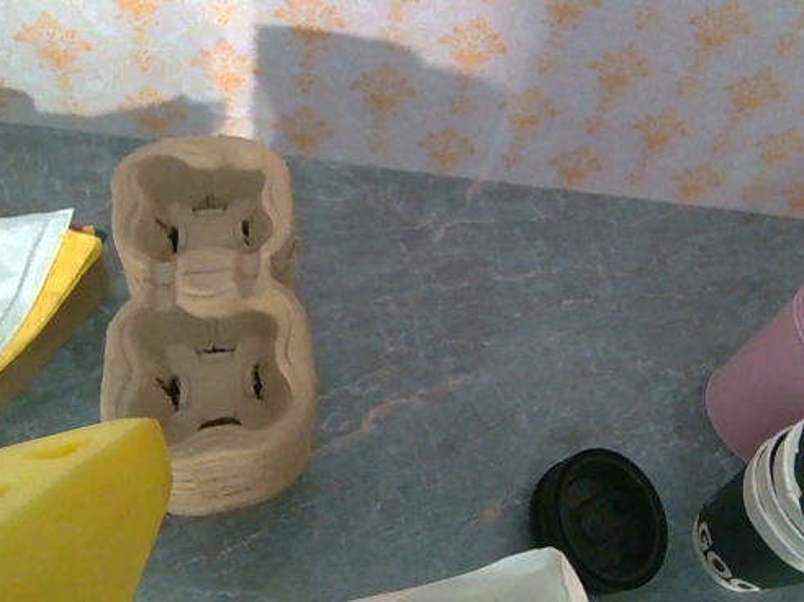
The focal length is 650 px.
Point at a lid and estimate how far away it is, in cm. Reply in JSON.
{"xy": [596, 511], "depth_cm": 45.4}
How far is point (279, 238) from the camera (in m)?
0.398
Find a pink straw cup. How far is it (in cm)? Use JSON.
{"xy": [790, 373], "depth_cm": 47.5}
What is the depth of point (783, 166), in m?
0.715
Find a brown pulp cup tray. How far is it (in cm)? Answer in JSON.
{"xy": [213, 193], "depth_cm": 44.3}
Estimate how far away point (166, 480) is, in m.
0.095
